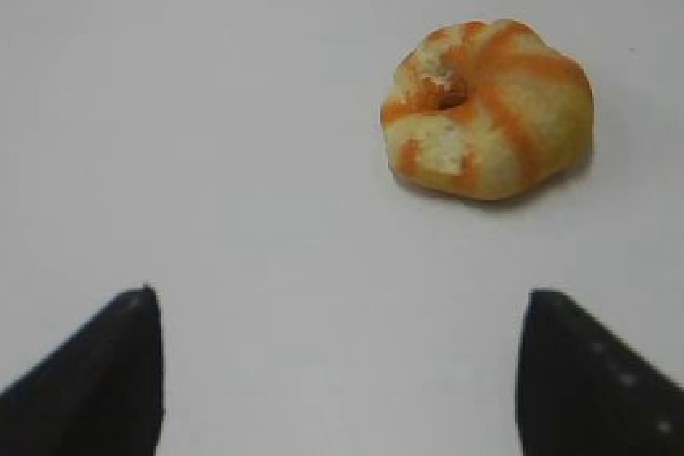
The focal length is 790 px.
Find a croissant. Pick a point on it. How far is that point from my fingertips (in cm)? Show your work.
Where the fingertips would meet: at (333, 345), depth ~ 12.0 cm
Croissant: at (490, 110), depth ~ 33.8 cm
Ahead = object depth - fingertip depth = 33.8 - 12.0 = 21.8 cm
Right of the fingertips ~ 7.1 cm
Down from the fingertips ~ -4.3 cm
Straight-line distance = sqrt(ahead**2 + right**2 + down**2) = sqrt(21.8**2 + 7.1**2 + (-4.3)**2) = 23.3 cm
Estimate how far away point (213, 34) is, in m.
0.464
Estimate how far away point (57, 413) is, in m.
0.084
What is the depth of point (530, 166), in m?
0.338
